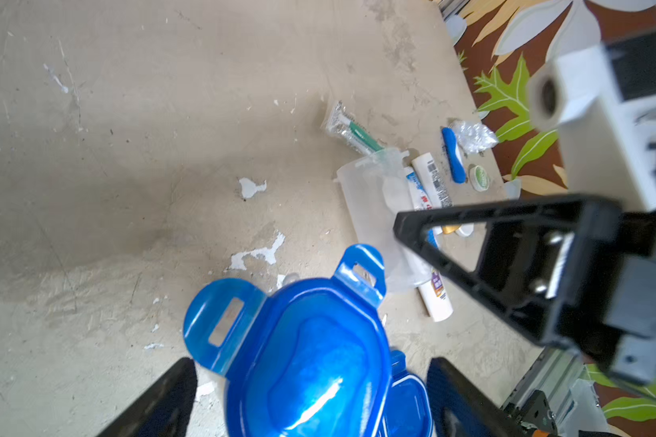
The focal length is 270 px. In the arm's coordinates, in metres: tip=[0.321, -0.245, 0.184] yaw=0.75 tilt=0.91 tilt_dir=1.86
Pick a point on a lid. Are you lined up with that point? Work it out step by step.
Lid: pixel (306, 420)
Where the gripper would land if lowered straight down: (220, 339)
Error right in the image ≈ 0.010 m
Error up in the image ≈ -0.022 m
Image right, in the arm's axes = (cos(yaw), sin(yaw)) = (cos(0.75), sin(0.75)) = (0.732, 0.682)
Image up, in the arm's axes = (-sin(yaw), cos(yaw)) = (-0.682, 0.732)
Move = error right · image right + error up · image up = 0.010 · (0.732, 0.682) + (-0.022) · (-0.682, 0.732) = (0.022, -0.009) m
Goal = tip + move = (0.321, -0.245) + (0.022, -0.009) = (0.343, -0.254) m
Distance to move = √(0.022² + (-0.009)²) = 0.024 m
Lined up (within 0.02 m)? 0.024 ≥ 0.02, so no
